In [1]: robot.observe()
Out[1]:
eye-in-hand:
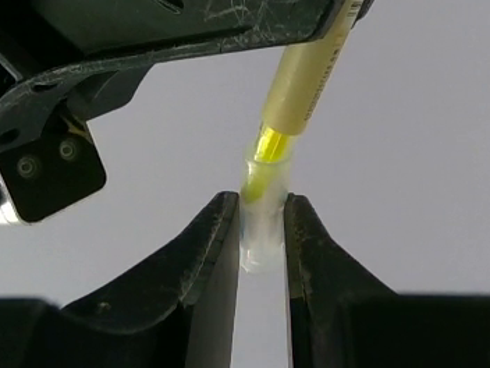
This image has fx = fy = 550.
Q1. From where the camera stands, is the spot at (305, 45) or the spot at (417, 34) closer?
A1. the spot at (305, 45)

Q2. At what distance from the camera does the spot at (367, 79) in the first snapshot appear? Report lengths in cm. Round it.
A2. approx. 60cm

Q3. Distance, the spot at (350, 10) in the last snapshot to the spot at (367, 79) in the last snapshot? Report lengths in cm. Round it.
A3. approx. 52cm

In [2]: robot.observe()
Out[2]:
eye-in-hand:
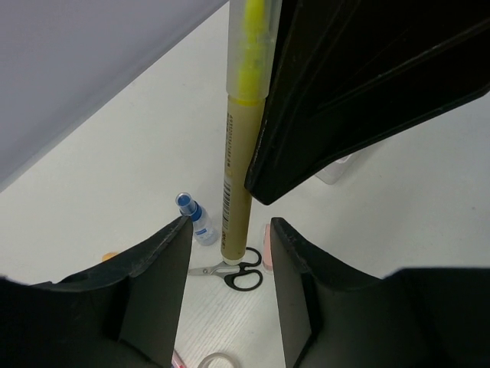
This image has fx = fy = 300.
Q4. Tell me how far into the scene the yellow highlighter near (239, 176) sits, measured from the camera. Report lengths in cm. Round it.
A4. approx. 10cm

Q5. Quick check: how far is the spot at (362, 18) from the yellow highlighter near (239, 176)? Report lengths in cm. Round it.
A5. approx. 5cm

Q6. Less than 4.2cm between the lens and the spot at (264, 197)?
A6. no

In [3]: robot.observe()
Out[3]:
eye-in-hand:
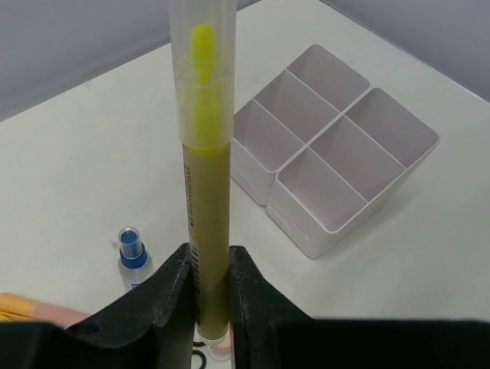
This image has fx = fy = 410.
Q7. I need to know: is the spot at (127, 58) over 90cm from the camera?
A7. no

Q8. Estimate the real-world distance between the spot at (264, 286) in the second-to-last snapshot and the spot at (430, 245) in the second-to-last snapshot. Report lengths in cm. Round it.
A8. approx. 23cm

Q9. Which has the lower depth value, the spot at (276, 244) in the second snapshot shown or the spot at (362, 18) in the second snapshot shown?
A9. the spot at (362, 18) in the second snapshot shown

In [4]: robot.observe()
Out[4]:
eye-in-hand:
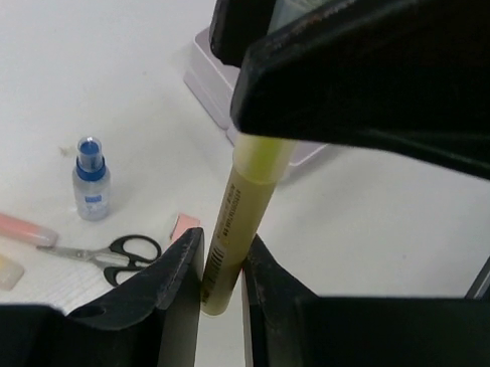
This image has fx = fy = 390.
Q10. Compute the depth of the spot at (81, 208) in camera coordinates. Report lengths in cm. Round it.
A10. approx. 37cm

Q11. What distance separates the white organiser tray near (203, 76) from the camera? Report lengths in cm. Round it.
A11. approx. 46cm

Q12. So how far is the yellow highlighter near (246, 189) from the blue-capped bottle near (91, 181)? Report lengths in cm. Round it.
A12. approx. 26cm

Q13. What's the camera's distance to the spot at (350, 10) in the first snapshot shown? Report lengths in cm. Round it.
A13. approx. 10cm

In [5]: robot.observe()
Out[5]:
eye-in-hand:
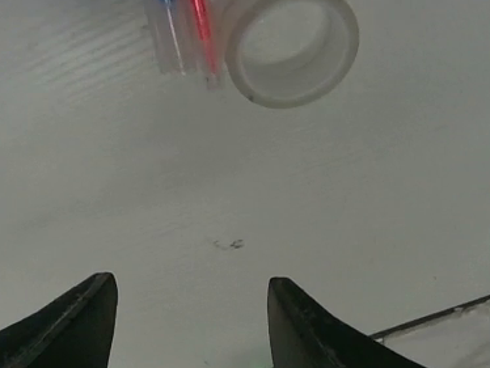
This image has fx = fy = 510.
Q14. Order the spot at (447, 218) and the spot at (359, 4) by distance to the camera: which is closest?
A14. the spot at (359, 4)

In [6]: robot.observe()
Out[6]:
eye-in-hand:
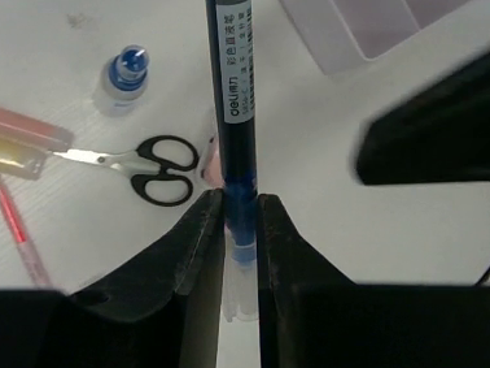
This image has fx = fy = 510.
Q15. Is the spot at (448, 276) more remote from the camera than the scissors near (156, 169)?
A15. yes

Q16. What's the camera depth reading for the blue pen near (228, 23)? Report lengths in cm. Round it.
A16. approx. 10cm

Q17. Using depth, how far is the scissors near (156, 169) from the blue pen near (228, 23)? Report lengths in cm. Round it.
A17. approx. 33cm

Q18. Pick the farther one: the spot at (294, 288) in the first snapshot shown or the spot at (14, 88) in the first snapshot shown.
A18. the spot at (14, 88) in the first snapshot shown

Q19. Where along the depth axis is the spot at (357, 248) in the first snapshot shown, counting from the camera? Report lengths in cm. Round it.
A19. approx. 59cm

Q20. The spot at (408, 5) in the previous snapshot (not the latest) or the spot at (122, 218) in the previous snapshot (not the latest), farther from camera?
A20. the spot at (122, 218) in the previous snapshot (not the latest)

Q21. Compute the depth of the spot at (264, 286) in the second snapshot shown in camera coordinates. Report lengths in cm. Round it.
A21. approx. 40cm

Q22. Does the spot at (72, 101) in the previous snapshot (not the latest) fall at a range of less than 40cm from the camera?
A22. yes

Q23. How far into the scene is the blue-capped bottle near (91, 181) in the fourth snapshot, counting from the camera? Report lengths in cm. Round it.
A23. approx. 32cm

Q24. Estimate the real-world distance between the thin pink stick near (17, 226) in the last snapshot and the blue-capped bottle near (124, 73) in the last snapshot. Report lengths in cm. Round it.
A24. approx. 16cm

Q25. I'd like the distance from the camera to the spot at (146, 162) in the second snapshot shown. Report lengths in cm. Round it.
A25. approx. 50cm

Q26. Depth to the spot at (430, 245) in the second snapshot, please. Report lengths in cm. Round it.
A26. approx. 40cm

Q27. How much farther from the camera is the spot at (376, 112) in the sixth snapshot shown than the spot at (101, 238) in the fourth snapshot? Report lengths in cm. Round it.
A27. 11cm

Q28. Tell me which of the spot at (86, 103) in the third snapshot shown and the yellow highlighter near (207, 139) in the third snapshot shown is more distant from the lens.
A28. the spot at (86, 103) in the third snapshot shown

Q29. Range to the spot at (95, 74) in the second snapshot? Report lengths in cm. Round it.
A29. approx. 55cm

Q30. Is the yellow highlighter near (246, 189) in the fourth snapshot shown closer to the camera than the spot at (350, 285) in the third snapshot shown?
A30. yes

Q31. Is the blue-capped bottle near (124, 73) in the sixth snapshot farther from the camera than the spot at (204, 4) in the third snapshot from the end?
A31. no

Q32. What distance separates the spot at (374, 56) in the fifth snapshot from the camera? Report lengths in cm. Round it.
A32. approx. 23cm

